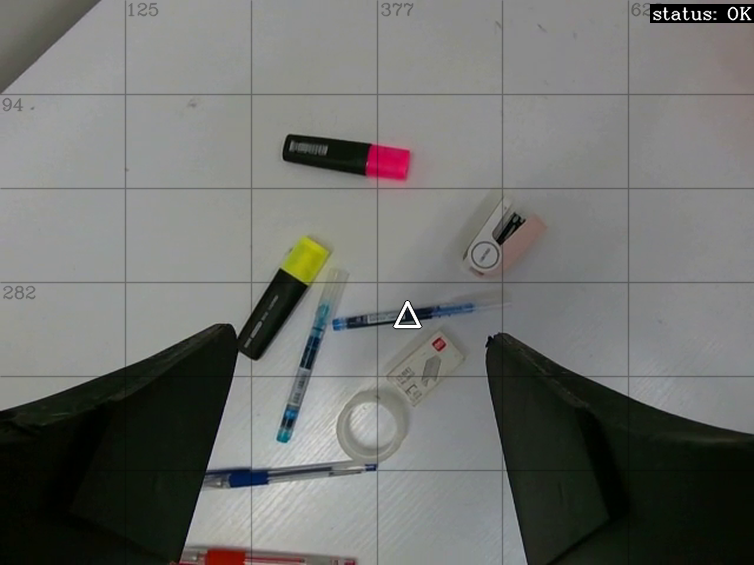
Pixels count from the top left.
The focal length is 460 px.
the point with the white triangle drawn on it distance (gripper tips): 21.5 centimeters
